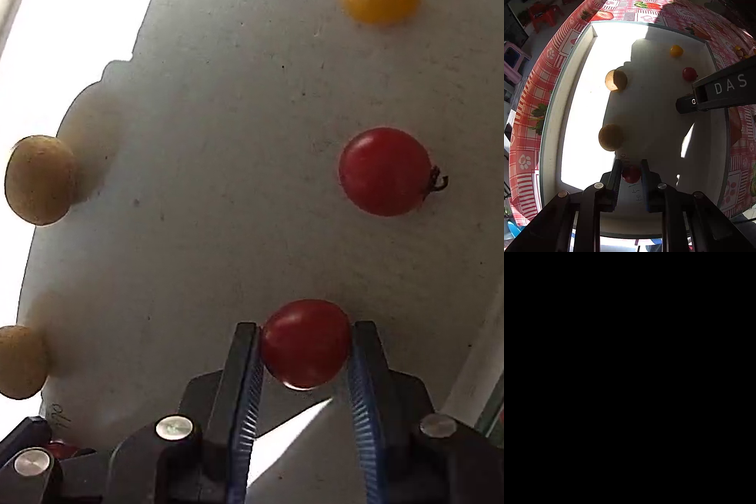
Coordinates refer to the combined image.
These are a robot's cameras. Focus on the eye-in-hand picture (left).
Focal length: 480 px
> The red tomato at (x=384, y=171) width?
The red tomato at (x=384, y=171): about 0.9 inches.
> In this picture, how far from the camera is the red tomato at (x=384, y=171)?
Around 4.2 inches.
